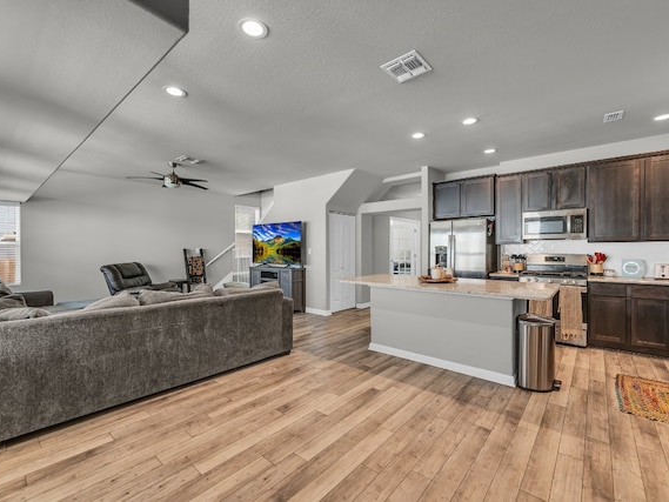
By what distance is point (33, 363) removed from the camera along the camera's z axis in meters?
2.22

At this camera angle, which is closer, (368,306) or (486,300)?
(486,300)

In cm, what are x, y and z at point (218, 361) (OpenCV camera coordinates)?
(-118, 113, 320)

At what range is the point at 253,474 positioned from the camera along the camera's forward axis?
72.1 inches

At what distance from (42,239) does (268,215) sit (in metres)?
4.14

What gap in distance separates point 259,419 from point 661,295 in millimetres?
4569

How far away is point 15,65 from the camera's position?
155 cm

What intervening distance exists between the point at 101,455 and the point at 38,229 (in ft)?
18.6

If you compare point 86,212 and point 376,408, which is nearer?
point 376,408

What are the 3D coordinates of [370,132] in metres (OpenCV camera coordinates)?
(0.46, -1.48, 3.86)

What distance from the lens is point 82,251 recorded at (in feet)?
20.2

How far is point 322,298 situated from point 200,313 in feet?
11.0

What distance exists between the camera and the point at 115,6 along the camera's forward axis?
1061 millimetres

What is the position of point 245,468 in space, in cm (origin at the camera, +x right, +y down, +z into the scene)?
(-53, 130, 188)

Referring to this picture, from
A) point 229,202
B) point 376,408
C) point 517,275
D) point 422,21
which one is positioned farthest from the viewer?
point 229,202

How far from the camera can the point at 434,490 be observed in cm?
168

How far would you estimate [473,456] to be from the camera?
1.95m

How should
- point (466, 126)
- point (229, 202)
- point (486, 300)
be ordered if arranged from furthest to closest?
point (229, 202) → point (466, 126) → point (486, 300)

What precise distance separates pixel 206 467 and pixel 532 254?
16.4 ft

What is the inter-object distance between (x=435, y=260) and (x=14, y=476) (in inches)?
202

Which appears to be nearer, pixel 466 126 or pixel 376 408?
pixel 376 408

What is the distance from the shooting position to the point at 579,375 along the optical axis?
10.4 ft

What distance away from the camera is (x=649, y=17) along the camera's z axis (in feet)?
6.19
